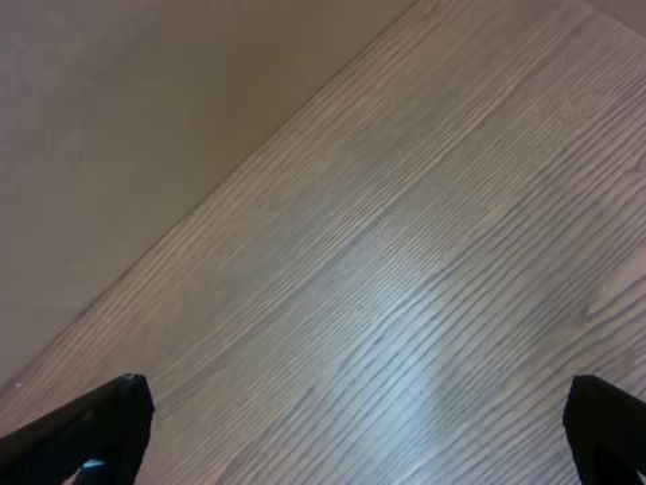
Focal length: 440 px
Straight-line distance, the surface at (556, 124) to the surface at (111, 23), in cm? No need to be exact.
Roughly 41 cm.
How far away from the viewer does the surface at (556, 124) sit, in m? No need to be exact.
Roughly 0.43 m.
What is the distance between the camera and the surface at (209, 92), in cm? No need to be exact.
Roughly 42 cm.
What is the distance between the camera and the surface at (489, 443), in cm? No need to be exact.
Roughly 39 cm.
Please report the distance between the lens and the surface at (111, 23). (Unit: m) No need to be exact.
Roughly 0.32 m.
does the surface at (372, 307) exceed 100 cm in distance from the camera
No.
